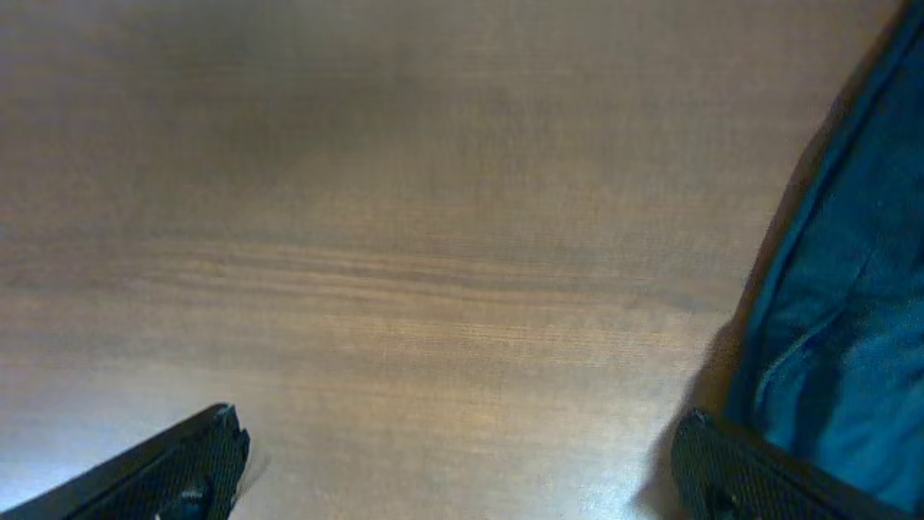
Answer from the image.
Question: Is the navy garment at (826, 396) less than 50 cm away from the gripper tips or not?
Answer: Yes

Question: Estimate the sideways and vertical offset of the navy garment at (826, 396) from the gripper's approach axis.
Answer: 21.7 cm to the right, 11.7 cm down

